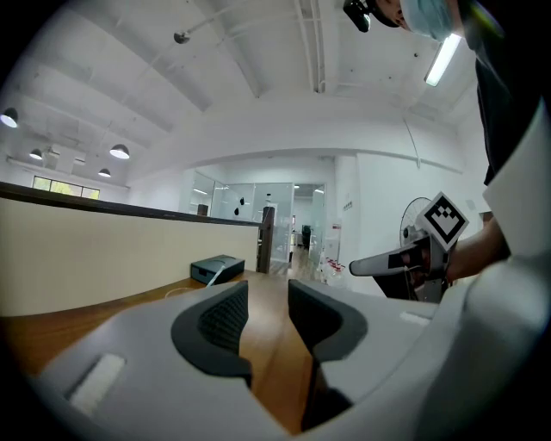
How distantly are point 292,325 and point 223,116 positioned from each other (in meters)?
3.312

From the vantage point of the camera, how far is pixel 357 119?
4.989 ft

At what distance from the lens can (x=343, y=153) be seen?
5.488 feet

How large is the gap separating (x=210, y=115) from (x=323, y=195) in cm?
355.6

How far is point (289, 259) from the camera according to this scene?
3713 mm

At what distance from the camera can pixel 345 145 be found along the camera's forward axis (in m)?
1.550

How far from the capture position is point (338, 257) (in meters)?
2.431

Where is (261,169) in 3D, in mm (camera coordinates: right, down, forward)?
(-398, -1573, 4020)

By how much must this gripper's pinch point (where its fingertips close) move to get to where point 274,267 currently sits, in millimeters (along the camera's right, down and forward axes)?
(6, 1192, 3038)

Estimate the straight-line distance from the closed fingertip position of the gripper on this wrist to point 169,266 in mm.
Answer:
524

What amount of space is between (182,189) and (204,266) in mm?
3138

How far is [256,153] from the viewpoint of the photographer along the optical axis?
1970 millimetres

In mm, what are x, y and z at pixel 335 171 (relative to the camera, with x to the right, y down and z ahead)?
(1750, -1315, 3374)

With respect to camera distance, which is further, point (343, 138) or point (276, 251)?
point (276, 251)

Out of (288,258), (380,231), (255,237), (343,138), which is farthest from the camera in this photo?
(288,258)

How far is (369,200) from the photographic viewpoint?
146.8cm

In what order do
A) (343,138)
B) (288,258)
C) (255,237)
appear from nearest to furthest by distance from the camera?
(255,237), (343,138), (288,258)

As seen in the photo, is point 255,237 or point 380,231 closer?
point 255,237

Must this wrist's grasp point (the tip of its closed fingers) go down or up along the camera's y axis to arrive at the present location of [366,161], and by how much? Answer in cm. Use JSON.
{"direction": "up", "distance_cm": 84.5}

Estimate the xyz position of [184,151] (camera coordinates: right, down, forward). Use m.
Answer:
(-2.049, -1.544, 2.458)

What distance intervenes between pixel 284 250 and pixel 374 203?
8.971 feet

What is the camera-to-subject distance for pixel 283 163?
3836 millimetres

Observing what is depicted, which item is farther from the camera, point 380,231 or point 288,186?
point 288,186

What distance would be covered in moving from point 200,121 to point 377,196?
3857 mm

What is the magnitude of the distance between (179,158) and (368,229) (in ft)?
12.755

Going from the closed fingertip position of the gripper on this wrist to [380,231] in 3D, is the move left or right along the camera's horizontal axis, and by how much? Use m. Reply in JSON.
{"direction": "right", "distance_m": 1.363}

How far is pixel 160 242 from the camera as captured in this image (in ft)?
1.240
